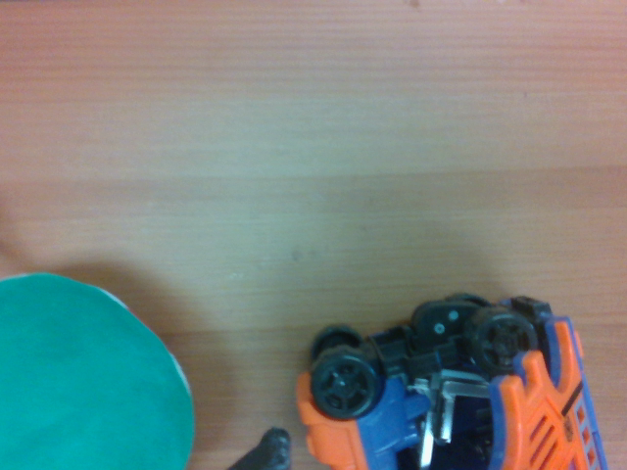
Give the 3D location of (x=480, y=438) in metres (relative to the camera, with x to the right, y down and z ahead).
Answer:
(0.046, 0.058, 0.165)

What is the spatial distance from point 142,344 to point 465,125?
0.133m

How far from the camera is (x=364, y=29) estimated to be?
21.5 centimetres

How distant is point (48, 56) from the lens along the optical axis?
0.697 ft

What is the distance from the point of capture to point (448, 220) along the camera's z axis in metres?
0.211

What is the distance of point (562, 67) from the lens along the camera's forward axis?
21.8 centimetres

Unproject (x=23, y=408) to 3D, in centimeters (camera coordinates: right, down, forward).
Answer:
(-8.2, 5.0, 16.8)

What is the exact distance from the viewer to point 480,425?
0.165 metres

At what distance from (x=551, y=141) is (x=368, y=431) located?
124 mm

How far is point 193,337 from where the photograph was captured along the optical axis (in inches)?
8.17

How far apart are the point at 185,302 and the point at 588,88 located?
0.536 feet

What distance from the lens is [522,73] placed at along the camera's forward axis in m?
0.217

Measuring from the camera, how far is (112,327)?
0.584 ft

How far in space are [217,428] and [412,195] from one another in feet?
0.349

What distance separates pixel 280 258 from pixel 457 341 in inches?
2.73

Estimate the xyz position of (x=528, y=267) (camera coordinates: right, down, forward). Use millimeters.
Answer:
(75, 14, 211)

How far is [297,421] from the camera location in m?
0.206

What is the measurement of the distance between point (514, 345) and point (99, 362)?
11.6 cm
